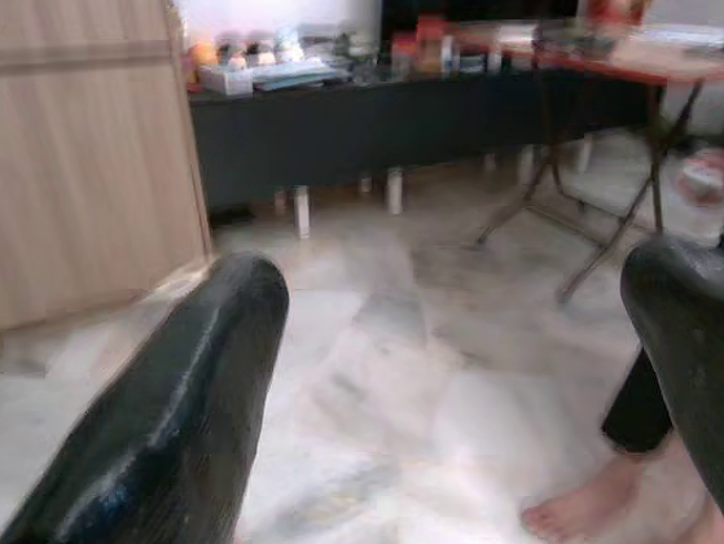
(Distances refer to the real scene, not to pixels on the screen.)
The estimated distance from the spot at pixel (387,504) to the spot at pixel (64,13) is 117.9 cm.
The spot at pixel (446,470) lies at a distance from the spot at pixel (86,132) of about 108.4 cm.
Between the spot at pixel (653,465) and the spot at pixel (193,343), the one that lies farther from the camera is the spot at pixel (653,465).
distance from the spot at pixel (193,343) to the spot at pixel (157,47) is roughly 131.5 cm
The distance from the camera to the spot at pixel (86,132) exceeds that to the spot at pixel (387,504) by 21.0 cm.
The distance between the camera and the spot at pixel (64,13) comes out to 108.2 cm.
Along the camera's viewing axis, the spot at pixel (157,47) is 119.1 cm out.
